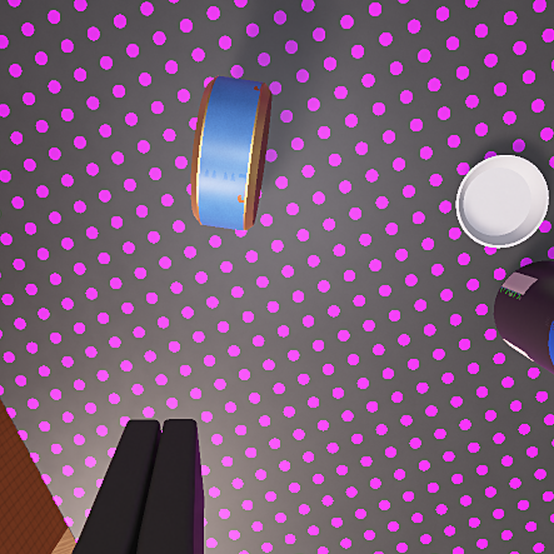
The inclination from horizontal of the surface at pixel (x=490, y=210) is 0°.
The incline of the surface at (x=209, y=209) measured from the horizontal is 50°.
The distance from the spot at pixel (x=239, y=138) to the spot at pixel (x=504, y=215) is 7.6 inches.
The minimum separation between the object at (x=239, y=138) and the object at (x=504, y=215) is 5.0 inches.
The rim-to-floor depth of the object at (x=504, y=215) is 0.3 inches.
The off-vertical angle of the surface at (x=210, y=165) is 77°.
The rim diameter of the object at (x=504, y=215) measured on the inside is 2.2 inches.
